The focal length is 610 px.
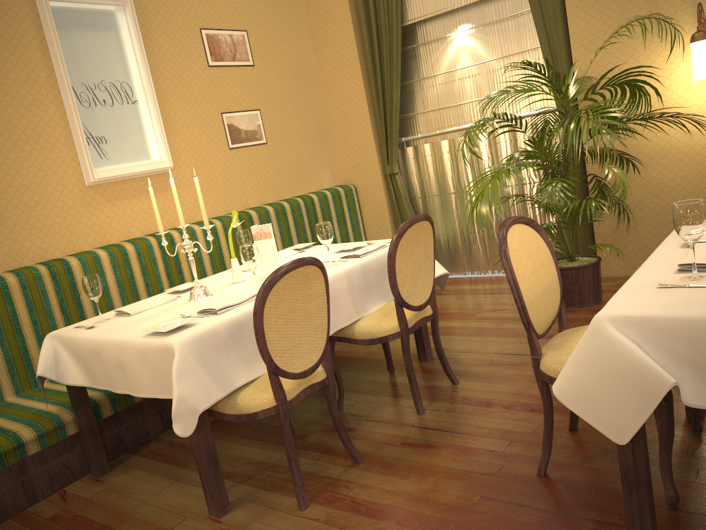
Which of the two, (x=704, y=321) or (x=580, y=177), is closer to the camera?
(x=704, y=321)

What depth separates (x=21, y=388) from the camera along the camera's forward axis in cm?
344

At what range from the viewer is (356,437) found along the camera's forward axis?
2897mm

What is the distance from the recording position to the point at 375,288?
3218mm

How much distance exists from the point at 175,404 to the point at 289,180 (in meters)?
3.52

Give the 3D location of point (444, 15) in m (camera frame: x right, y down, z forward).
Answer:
(0.78, -2.13, 5.21)

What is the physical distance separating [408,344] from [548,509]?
1088mm

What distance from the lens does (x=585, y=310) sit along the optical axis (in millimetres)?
4050

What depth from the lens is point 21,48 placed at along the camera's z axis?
370 centimetres

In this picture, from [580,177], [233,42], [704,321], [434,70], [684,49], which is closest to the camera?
[704,321]

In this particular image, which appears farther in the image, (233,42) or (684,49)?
(233,42)

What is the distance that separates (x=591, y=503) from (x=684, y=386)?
733 millimetres

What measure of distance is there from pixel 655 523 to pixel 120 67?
163 inches

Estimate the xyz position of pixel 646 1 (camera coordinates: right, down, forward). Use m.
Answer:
(1.97, -1.77, 4.10)

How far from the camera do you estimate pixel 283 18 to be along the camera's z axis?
5.49 m

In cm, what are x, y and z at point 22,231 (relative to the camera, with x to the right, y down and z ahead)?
(-198, -20, 366)

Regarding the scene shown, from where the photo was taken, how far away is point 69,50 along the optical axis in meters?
4.01

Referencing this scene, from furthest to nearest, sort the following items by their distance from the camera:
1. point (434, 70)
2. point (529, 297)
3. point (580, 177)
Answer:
point (434, 70)
point (580, 177)
point (529, 297)

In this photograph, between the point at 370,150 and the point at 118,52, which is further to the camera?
the point at 370,150

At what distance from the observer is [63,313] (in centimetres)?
364

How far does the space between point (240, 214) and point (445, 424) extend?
261 centimetres

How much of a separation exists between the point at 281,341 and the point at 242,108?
3227 millimetres

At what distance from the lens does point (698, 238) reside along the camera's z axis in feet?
5.69
